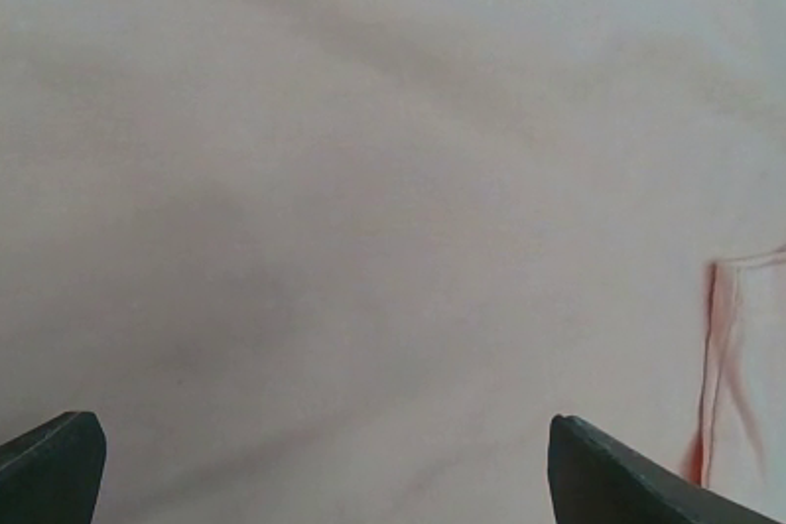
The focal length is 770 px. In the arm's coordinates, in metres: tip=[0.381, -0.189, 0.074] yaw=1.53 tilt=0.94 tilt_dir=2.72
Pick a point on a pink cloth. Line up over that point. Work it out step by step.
Pink cloth: pixel (327, 156)
Spot straight below the gripper: (222, 398)
Gap right in the picture ≈ 0.030 m
Gap up in the picture ≈ 0.067 m
Picture right, in the arm's axes = (cos(yaw), sin(yaw)) = (cos(1.53), sin(1.53)) = (0.041, 0.999)
Picture up, in the arm's axes = (-sin(yaw), cos(yaw)) = (-0.999, 0.041)
Move = gap right × picture right + gap up × picture up = 0.030 × (0.041, 0.999) + 0.067 × (-0.999, 0.041) = (-0.066, 0.033) m
New position = tip + move = (0.381, -0.189) + (-0.066, 0.033) = (0.315, -0.156) m
Length of the move = √((-0.066)² + 0.033²) = 0.074 m
Lined up before moving (within 0.02 m)? 0.074 ≥ 0.02, so no
